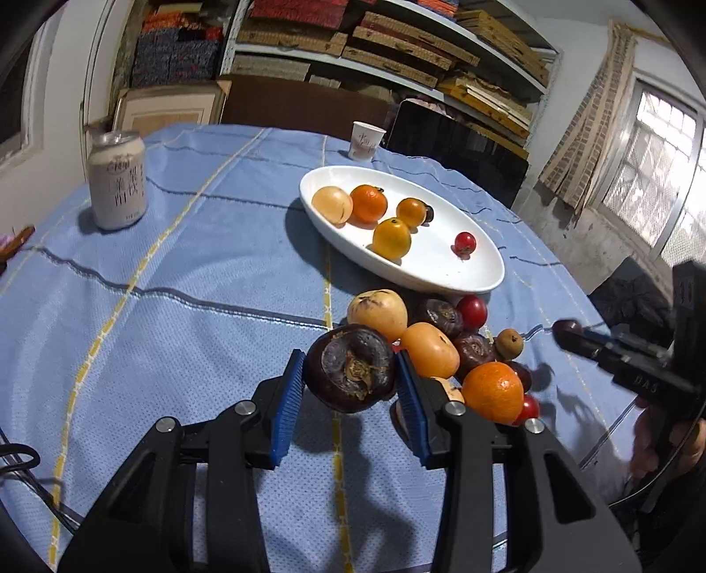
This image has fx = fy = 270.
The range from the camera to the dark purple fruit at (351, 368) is 111 millimeters.
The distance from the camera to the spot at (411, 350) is 166 millimeters.
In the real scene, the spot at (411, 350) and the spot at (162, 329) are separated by 163 millimeters, point to point.
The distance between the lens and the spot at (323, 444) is 129 millimeters.
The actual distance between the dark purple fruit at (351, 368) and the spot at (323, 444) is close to 55 millimeters.
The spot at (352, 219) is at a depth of 300 millimeters.
